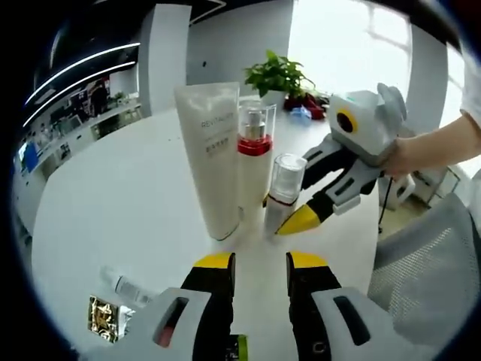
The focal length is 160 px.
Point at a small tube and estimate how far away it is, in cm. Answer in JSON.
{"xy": [289, 165], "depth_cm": 14.1}
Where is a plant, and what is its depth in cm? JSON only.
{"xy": [279, 74], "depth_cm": 72.2}
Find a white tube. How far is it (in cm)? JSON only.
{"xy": [207, 108], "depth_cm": 9.2}
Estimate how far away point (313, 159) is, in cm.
18.9
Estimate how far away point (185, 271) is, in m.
0.164
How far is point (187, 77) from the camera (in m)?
2.552
